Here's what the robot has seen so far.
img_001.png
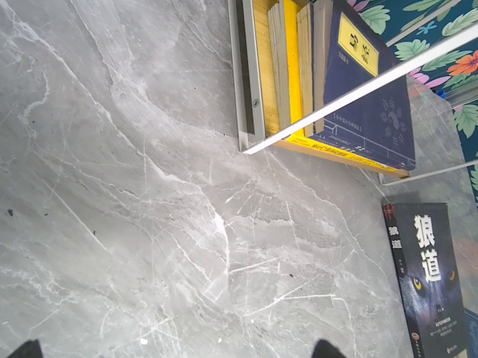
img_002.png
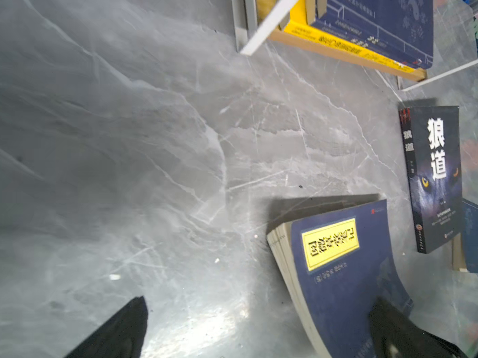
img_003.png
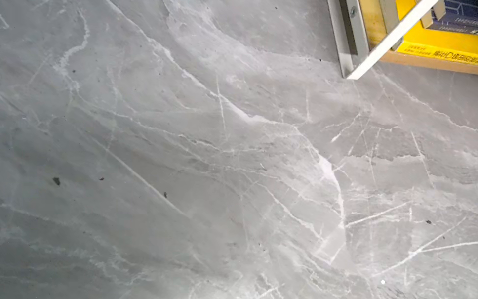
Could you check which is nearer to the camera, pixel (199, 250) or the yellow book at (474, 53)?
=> pixel (199, 250)
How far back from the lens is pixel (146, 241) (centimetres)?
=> 19.4
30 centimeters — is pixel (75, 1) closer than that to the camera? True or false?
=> true
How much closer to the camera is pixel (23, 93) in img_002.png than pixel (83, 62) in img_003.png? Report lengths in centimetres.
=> 7.6
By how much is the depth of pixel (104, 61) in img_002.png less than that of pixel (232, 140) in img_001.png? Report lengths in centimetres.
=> 14.0
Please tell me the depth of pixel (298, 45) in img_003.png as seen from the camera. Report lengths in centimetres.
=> 27.3
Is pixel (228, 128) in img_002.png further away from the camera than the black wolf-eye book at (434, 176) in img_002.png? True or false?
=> false
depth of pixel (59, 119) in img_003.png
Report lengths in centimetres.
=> 20.4
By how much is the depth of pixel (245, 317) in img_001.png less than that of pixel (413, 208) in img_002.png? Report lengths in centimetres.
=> 7.1
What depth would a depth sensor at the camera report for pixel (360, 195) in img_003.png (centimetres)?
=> 24.3
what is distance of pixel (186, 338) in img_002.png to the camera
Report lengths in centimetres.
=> 17.2
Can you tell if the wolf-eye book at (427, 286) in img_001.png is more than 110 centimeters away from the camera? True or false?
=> false
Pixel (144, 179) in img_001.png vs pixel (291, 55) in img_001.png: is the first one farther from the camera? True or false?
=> false
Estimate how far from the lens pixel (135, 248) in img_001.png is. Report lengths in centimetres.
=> 20.3
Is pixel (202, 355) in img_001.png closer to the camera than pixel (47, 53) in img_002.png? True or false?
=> false
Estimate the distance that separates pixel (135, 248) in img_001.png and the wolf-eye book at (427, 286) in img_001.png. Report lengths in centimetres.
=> 45.8
